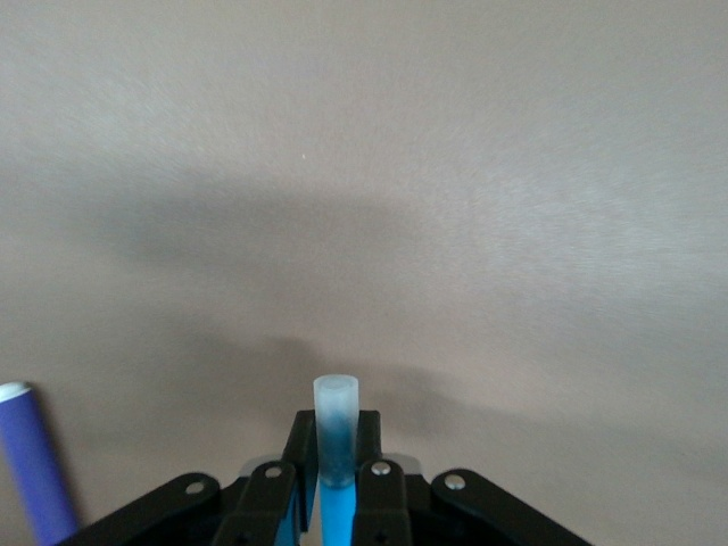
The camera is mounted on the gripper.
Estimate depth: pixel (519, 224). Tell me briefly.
About 18.8 centimeters.
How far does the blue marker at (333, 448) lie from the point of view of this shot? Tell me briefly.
I'd say 14.3 centimeters.
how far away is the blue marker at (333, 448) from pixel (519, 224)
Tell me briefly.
Close to 11.8 centimeters.
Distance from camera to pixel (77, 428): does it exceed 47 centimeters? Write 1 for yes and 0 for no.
0
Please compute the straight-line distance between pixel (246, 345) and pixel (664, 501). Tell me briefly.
They're about 20.4 centimeters apart.
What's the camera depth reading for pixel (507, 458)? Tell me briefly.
It's roughly 20.1 centimeters from the lens.
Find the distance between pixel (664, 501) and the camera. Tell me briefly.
Pixel (664, 501) sits about 19.9 centimeters away.
